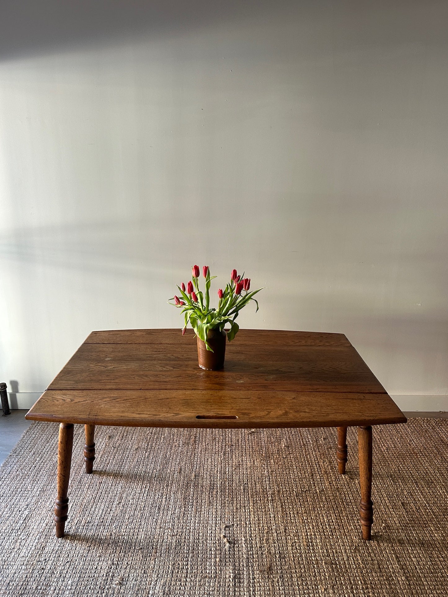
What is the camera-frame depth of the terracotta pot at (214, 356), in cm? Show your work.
Opposite edges: (211, 329), (211, 370)
True span across the line of sight: about 16.4 cm
Span in the image = 370 - 329 = 41 px
Focal length: about 490 px
Distance = focal length * true span / span in the image = 490 * 16.4 / 41 = 196.0 cm
